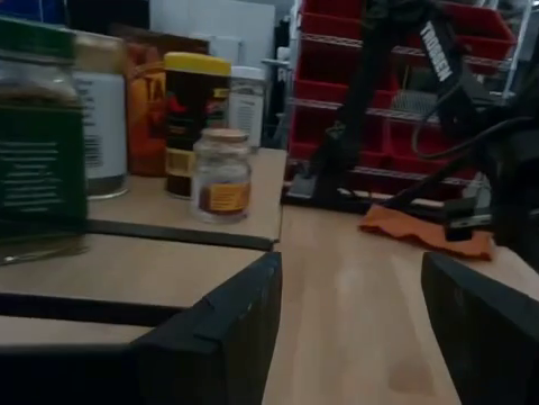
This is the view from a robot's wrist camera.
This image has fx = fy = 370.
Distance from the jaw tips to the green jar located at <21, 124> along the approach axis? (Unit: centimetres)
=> roughly 6.5 centimetres
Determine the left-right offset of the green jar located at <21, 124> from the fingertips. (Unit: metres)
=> left: 0.143 metres
